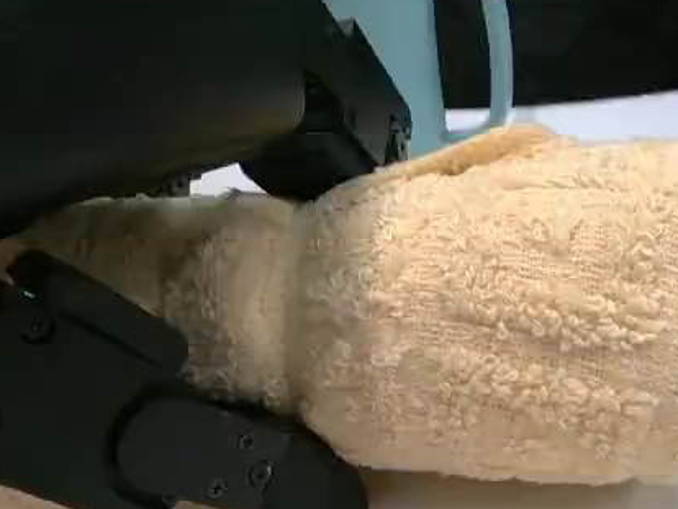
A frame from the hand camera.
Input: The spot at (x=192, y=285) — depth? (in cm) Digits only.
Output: 11.0
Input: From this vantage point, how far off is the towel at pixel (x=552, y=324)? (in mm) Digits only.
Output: 97
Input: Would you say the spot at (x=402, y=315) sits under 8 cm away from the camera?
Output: No
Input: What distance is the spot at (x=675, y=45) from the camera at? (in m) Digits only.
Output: 0.682
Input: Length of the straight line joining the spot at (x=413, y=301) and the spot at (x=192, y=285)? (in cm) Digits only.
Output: 3.8
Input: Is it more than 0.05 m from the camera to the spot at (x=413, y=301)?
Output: Yes
